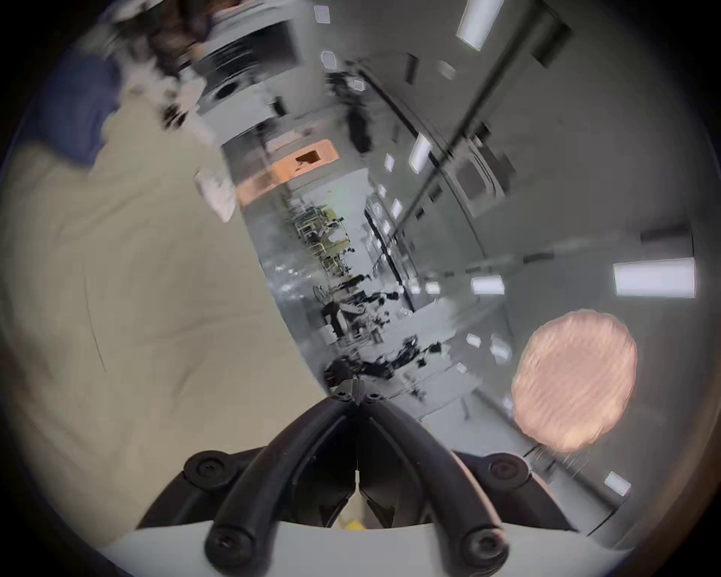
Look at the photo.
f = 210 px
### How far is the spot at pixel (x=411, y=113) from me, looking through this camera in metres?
approx. 4.14 meters

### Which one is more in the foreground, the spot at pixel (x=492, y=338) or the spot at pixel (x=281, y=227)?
the spot at pixel (x=281, y=227)

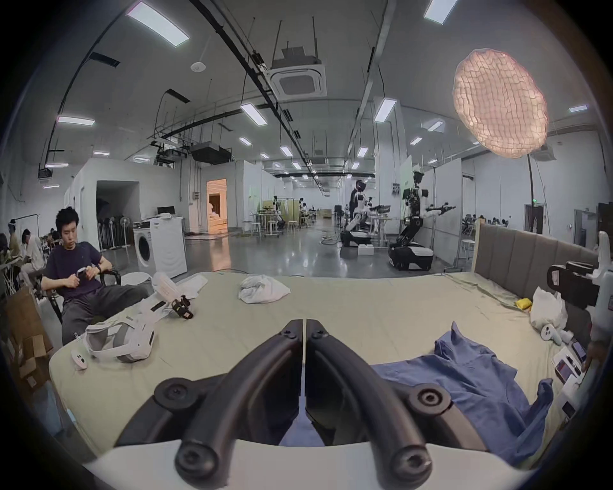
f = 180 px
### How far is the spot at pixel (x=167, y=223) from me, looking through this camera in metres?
approx. 1.92 meters

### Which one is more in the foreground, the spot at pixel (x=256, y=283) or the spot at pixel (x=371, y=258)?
the spot at pixel (x=256, y=283)

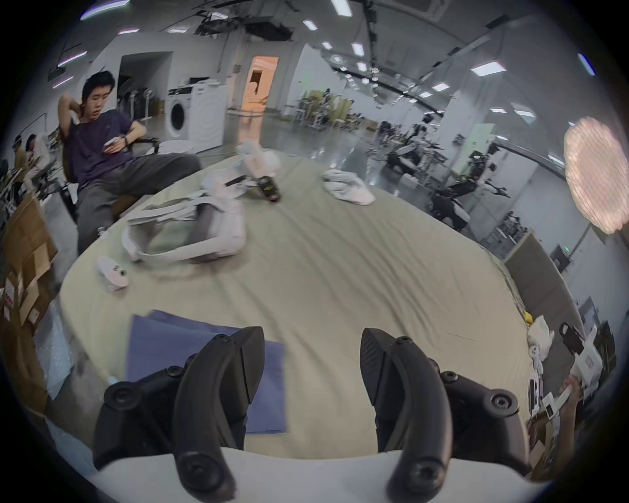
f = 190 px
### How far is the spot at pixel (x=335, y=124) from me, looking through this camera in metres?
approx. 5.37 meters

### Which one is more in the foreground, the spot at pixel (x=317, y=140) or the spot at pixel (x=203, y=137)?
the spot at pixel (x=203, y=137)

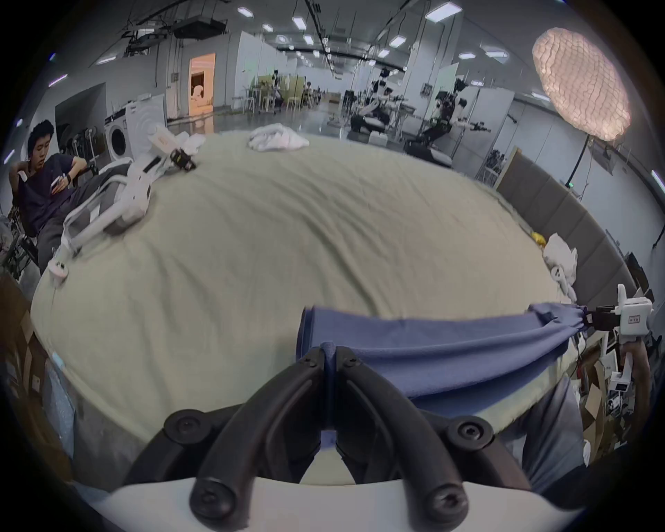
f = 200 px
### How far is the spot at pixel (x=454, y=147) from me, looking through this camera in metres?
approx. 2.67 meters

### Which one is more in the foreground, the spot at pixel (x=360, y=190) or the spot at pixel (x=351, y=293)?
the spot at pixel (x=351, y=293)

